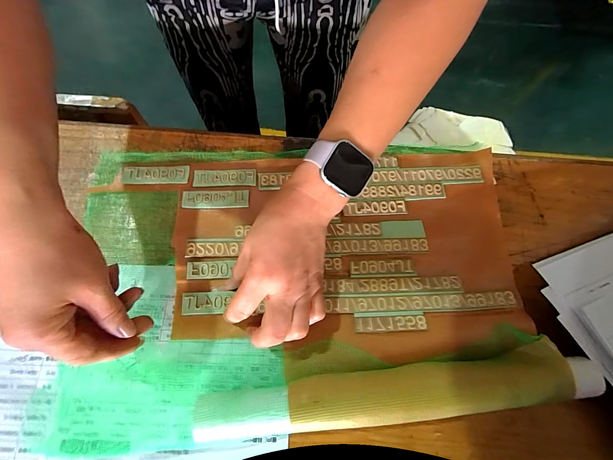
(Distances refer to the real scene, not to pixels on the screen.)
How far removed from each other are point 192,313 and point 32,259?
0.430 feet

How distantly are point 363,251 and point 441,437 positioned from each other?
0.178 meters

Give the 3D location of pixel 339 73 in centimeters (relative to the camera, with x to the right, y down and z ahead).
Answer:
(6.3, -30.3, 54.4)

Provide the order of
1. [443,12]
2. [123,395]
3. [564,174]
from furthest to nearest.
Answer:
[564,174] > [123,395] > [443,12]

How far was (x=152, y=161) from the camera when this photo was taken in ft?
1.047

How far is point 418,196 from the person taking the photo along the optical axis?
31.7 centimetres

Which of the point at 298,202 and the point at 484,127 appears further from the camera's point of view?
the point at 484,127

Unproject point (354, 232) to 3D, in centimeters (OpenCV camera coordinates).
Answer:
(5.2, 0.3, 29.9)

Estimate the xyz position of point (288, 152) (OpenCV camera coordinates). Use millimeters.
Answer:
(-22, -92, 334)

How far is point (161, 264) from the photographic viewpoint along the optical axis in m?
0.282

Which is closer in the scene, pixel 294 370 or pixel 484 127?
pixel 294 370

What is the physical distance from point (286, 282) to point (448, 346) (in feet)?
0.537

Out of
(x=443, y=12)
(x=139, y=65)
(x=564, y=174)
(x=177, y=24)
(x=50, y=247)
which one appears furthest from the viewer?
(x=139, y=65)

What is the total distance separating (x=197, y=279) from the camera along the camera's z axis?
10.95 inches

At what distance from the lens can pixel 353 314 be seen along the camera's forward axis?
0.887 feet

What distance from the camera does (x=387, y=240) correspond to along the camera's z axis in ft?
0.971

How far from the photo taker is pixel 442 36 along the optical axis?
0.218 meters

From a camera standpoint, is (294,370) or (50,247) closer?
(50,247)

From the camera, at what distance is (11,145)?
6.76 inches

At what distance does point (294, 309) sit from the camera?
228mm

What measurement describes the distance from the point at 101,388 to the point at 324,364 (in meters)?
0.202

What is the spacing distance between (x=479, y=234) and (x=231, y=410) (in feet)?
0.969

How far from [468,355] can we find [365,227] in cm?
15.1
